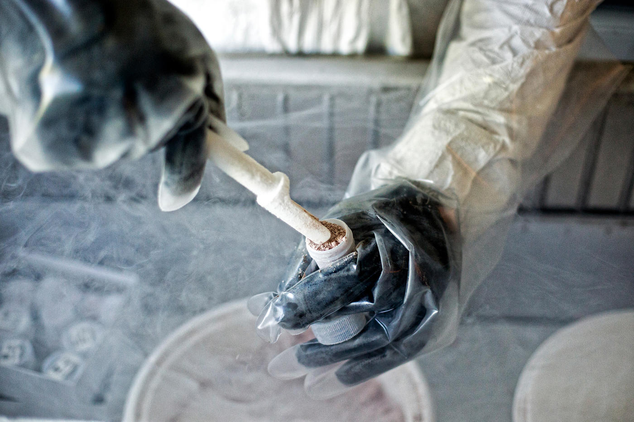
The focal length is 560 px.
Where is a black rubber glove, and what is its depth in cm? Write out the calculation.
Pixel: (365, 287)
Endpoints: (293, 376), (437, 201)
Span in the image = sqrt((437 - 293)^2 + (376 - 201)^2) = 227 px
Real span: about 17.9 cm
Distance = focal length * real span / span in the image = 560 * 17.9 / 227 = 44.2 cm
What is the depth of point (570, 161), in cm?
62.7
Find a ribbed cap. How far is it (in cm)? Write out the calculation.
Pixel: (338, 329)
Endpoints: (315, 335), (364, 321)
Span in the image = sqrt((364 - 315)^2 + (335 - 321)^2) = 51 px
Real span: about 4.0 cm
Distance = focal length * real span / span in the image = 560 * 4.0 / 51 = 43.9 cm
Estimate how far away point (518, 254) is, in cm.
56.8
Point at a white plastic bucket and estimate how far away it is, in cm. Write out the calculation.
Pixel: (242, 383)
Endpoints: (141, 368), (430, 401)
Span in the image = sqrt((430 - 141)^2 + (401 - 368)^2) = 291 px
Real span: about 30.0 cm
Distance = focal length * real span / span in the image = 560 * 30.0 / 291 = 57.7 cm
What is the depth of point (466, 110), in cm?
55.9
